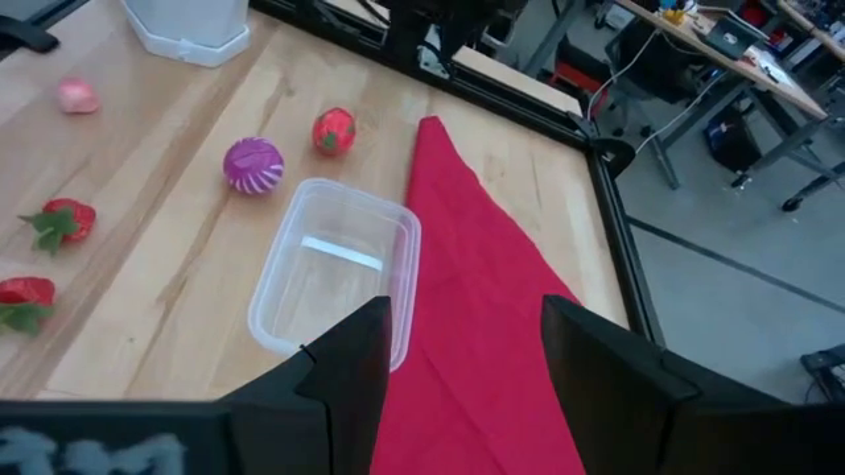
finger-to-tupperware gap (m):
0.312
